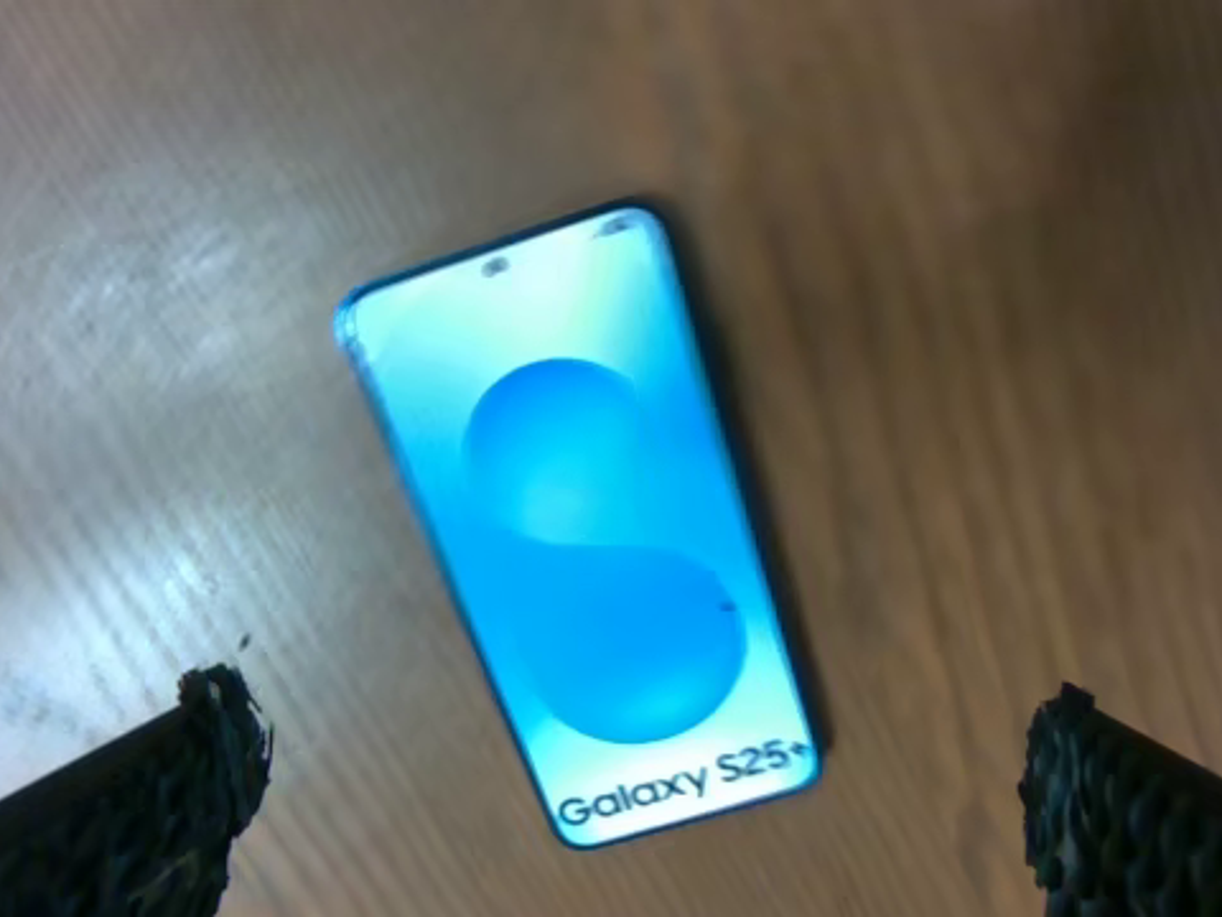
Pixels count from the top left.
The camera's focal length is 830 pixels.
Not the length, the width: how wide is the phone at (523, 352) (inches)? Tell me briefly.
=> I'd estimate 2.9 inches.
Quick one: depth of the phone at (523, 352) (inches)? Tell me briefly.
=> It's 7.3 inches away.
